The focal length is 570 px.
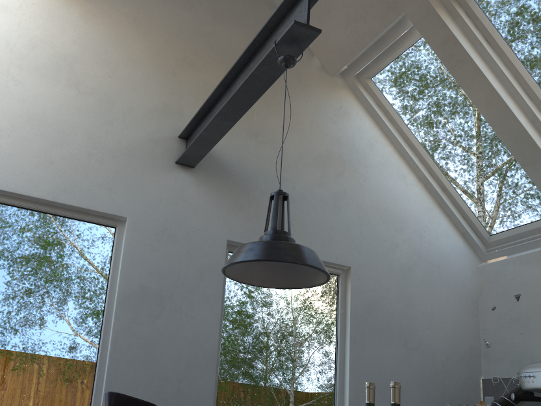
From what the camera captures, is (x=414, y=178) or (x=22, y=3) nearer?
(x=22, y=3)

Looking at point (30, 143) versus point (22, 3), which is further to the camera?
point (22, 3)

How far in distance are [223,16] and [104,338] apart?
2.56 m

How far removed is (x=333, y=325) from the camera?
4089 millimetres

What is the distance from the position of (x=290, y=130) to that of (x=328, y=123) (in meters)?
0.35

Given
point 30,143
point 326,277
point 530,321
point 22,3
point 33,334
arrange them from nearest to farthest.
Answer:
point 326,277 < point 33,334 < point 30,143 < point 22,3 < point 530,321

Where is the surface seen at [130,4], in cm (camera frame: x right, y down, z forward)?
(-97, -140, 405)

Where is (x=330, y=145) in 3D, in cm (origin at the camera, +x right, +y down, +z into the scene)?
(45, -43, 449)

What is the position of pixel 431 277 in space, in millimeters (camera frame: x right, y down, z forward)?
(1211, 579, 4544)

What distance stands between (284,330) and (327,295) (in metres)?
0.45

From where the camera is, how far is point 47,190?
3.34 m

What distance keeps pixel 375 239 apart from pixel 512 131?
1.13m

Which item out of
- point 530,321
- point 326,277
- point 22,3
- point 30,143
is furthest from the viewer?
point 530,321

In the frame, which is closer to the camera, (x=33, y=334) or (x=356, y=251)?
(x=33, y=334)

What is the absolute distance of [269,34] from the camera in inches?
114

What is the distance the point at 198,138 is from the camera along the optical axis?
348cm

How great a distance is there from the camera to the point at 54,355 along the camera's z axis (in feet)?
10.3

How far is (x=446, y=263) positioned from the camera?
4.66 m

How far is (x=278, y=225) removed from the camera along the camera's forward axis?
2.35 meters

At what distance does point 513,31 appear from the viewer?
3.85 metres

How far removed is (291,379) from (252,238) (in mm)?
984

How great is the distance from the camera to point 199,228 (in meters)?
3.75

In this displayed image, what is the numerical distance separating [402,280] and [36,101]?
113 inches
